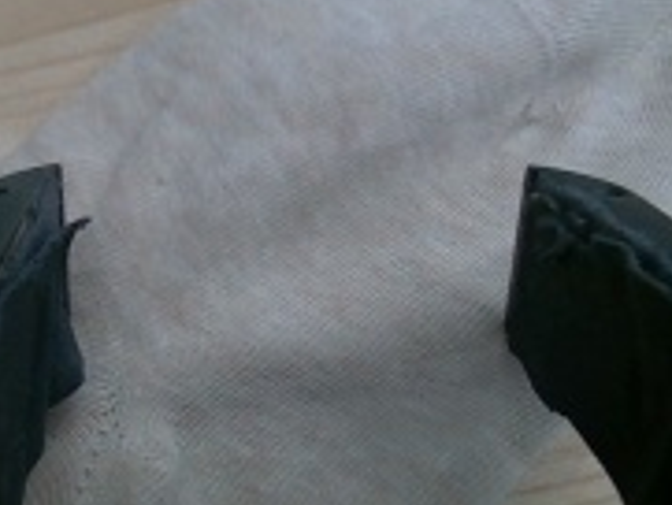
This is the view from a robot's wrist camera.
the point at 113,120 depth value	120 millimetres
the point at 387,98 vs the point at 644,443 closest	the point at 644,443
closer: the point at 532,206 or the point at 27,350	the point at 27,350
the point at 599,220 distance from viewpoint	87 millimetres
